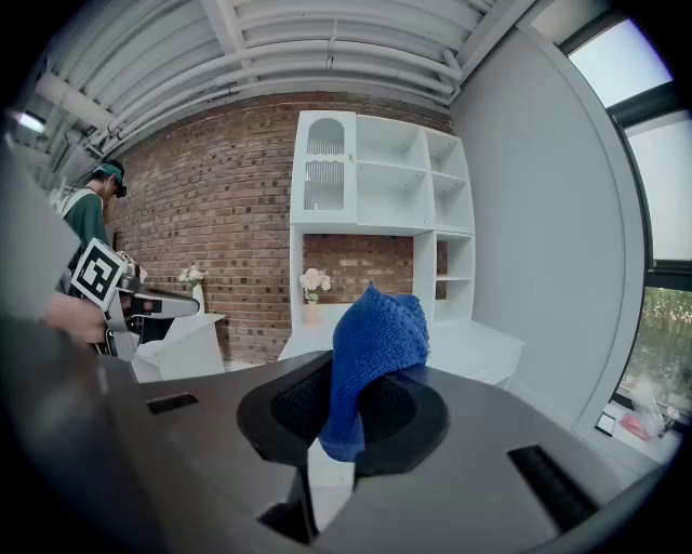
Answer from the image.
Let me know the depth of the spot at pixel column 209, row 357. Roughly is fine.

79 cm

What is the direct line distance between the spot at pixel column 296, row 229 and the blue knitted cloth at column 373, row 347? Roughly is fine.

80 cm

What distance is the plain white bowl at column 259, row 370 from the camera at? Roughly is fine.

no plain white bowl in view

